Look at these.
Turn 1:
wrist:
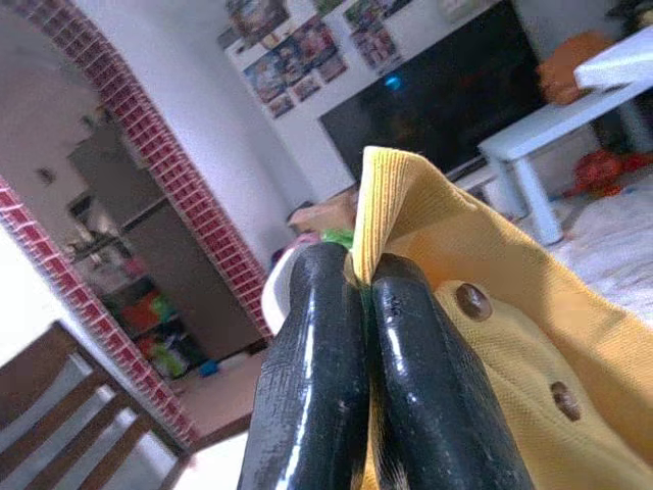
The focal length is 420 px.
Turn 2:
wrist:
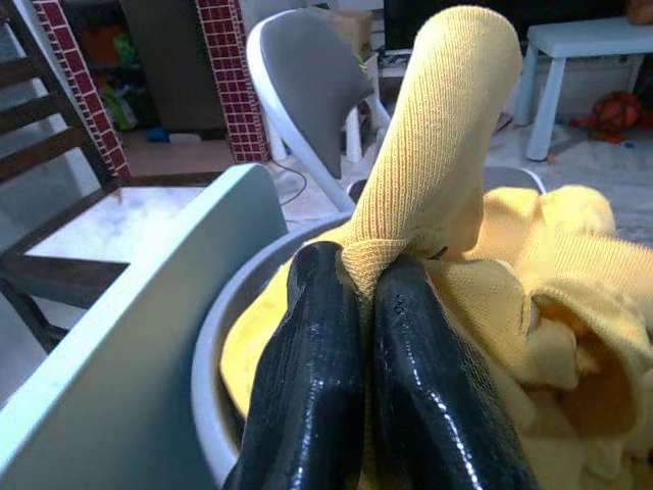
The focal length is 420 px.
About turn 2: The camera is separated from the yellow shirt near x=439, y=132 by 9.1 centimetres.
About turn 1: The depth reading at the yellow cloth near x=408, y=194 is 9.5 centimetres.
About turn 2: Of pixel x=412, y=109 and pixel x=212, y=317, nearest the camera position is pixel x=412, y=109.
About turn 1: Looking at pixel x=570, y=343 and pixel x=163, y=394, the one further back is pixel x=163, y=394.
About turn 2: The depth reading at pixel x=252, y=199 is 44.1 centimetres.
